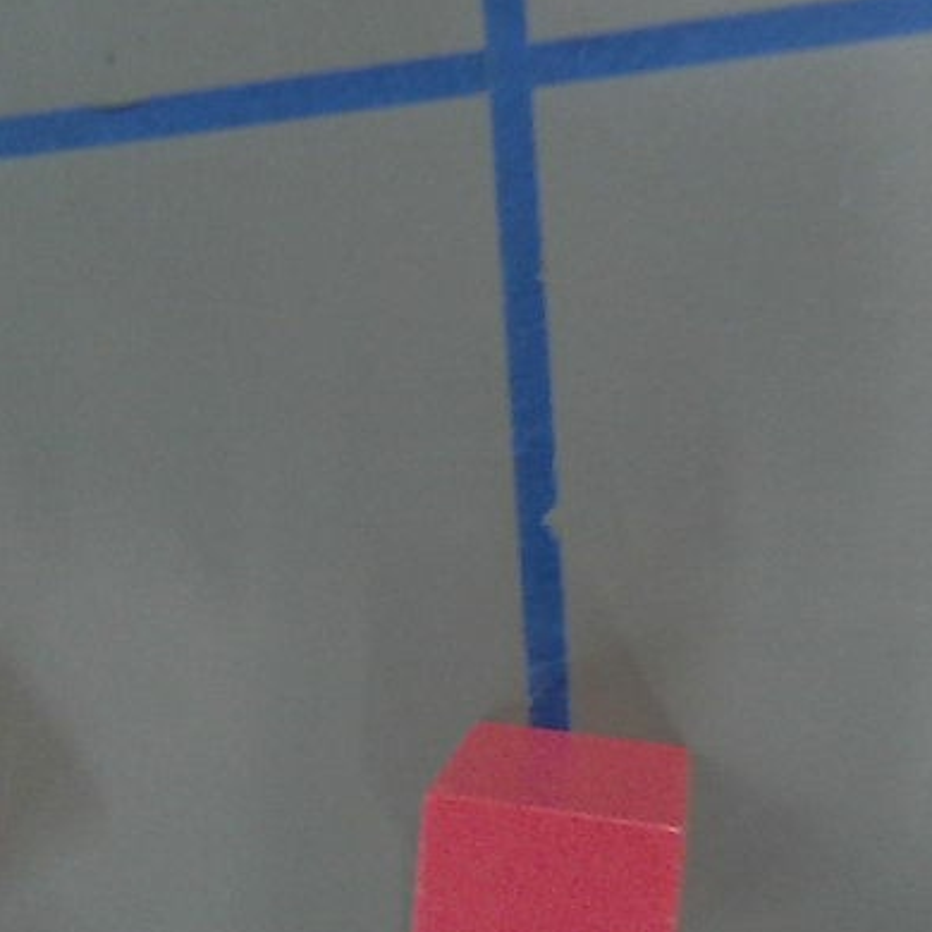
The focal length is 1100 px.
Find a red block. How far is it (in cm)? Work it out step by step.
Location: (550, 828)
Opposite edges: (418, 861), (680, 882)
Apparent span = sqrt((680 - 418)**2 + (882 - 861)**2) = 263 px
True span ~ 4.7 cm
Depth = focal length * true span / apparent span = 1100 * 4.7 / 263 = 19.7 cm
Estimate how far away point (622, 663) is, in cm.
24.5
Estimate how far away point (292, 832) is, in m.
0.257
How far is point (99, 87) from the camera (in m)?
0.258
